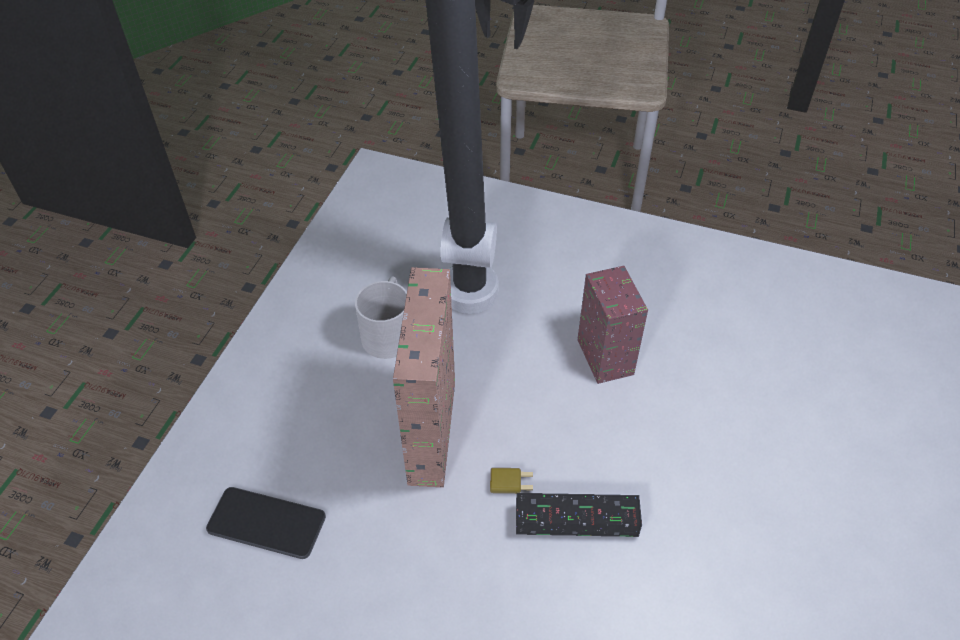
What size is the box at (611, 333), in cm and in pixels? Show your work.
True size: about 18.8 cm
Endpoints: (605, 381), (620, 266)
Apparent size = sqrt((620 - 605)^2 + (381 - 266)^2) = 116 px
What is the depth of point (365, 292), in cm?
143.8
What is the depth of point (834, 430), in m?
1.366
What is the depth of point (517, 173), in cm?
276.9
